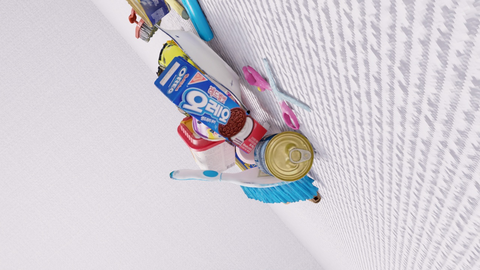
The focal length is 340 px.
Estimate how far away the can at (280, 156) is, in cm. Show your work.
Edges: (254, 156), (313, 156)
Real size across the line of sight ≈ 9.7 cm
Size in the image = 313 − 254 = 59 px
Depth = focal length × real size ÷ size in the image = 340 × 9.7 ÷ 59 = 55.9 cm
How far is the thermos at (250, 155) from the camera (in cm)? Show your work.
Edges: (265, 122), (249, 164)
Real size across the line of sight ≈ 9.4 cm
Size in the image = √((265 − 249)² + (164 − 122)²) = 45 px
Depth = focal length × real size ÷ size in the image = 340 × 9.4 ÷ 45 = 71.0 cm
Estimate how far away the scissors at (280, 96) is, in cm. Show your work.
Edges: (243, 66), (299, 129)
Real size across the line of sight ≈ 11.3 cm
Size in the image = √((299 − 243)² + (129 − 66)²) = 84 px
Depth = focal length × real size ÷ size in the image = 340 × 11.3 ÷ 84 = 45.7 cm
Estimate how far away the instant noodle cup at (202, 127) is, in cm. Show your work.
Edges: (220, 84), (208, 140)
Real size across the line of sight ≈ 11.4 cm
Size in the image = √((220 − 208)² + (140 − 84)²) = 57 px
Depth = focal length × real size ÷ size in the image = 340 × 11.4 ÷ 57 = 68.0 cm
